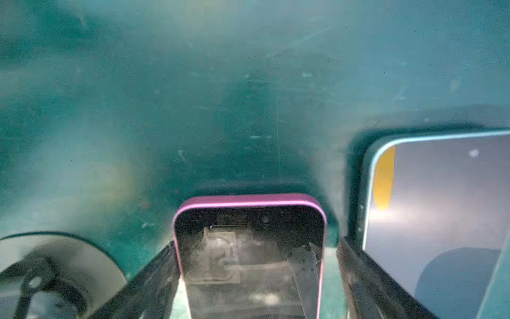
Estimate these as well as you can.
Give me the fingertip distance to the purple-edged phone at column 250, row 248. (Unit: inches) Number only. 0.4
